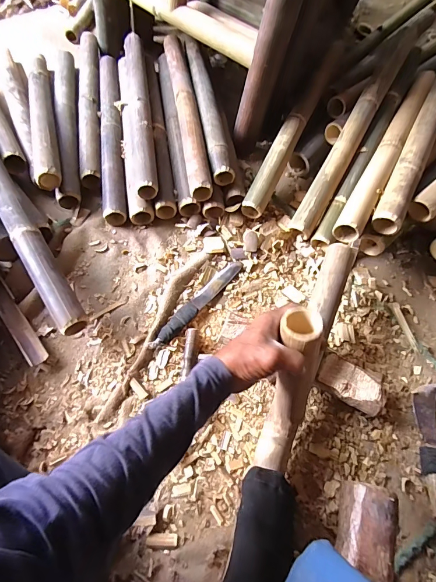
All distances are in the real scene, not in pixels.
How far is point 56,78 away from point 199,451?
1105 mm

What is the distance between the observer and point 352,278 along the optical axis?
0.787m

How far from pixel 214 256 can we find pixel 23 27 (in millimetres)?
1135

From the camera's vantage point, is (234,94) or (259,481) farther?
(234,94)

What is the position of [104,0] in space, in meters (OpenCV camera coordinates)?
(-0.342, -0.873, 1.014)

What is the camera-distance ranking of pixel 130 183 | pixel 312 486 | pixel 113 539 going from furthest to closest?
pixel 130 183
pixel 312 486
pixel 113 539

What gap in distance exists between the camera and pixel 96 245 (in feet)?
2.615

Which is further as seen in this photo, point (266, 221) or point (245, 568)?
point (266, 221)

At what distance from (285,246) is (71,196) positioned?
52.3 cm

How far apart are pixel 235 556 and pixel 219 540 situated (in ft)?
0.310

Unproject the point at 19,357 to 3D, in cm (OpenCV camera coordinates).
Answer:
(-39.1, 13.0, 66.5)

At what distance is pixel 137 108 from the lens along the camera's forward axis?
891 millimetres

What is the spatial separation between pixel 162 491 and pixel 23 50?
52.95 inches

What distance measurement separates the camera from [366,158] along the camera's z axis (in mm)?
826

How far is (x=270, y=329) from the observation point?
1.363ft

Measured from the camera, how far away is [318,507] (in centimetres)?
57.8

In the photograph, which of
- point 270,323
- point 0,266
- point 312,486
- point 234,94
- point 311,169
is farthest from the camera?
point 234,94

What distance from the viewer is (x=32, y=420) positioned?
2.021 feet

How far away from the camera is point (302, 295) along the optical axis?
759 millimetres

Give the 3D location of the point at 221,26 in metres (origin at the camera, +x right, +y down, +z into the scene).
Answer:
(0.010, -0.670, 0.856)

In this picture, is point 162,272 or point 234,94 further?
point 234,94

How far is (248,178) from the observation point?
0.917 m

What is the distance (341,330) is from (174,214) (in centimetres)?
47.4
